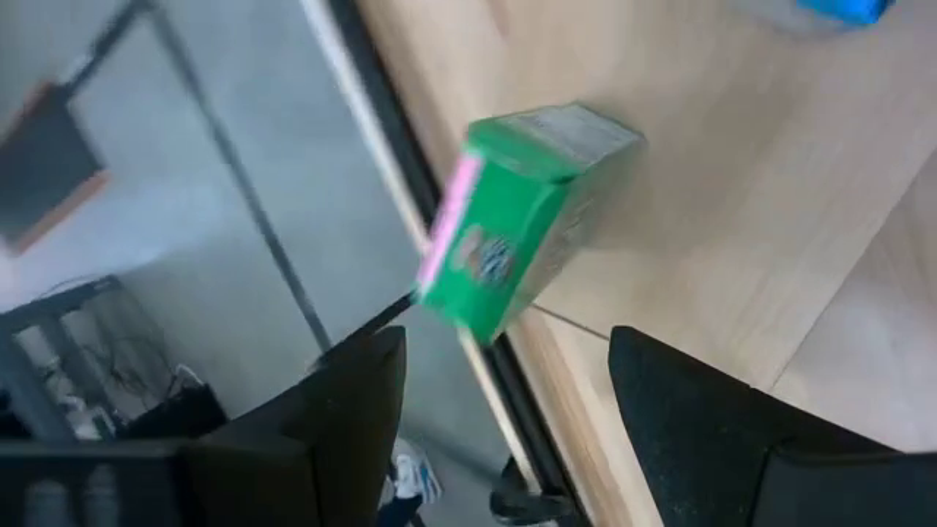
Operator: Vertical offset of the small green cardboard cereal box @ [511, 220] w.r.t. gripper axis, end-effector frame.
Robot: Up 0.019 m
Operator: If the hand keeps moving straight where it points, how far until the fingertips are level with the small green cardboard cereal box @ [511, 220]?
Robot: 0.045 m
